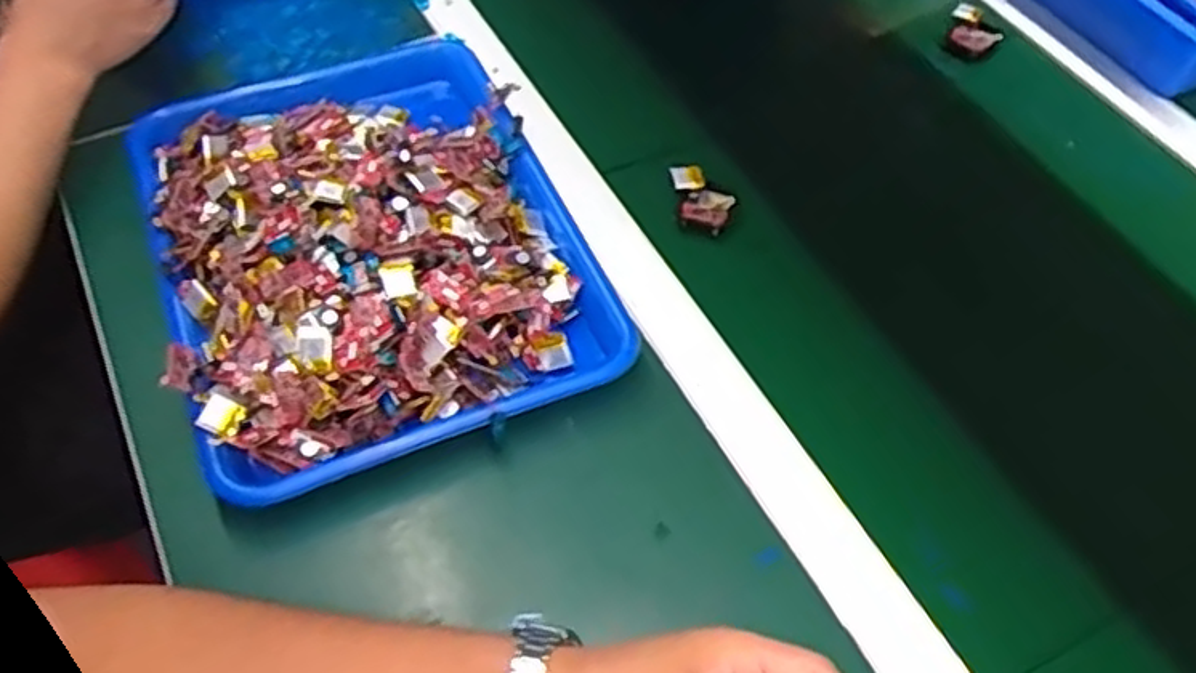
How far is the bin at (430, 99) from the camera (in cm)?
62.2
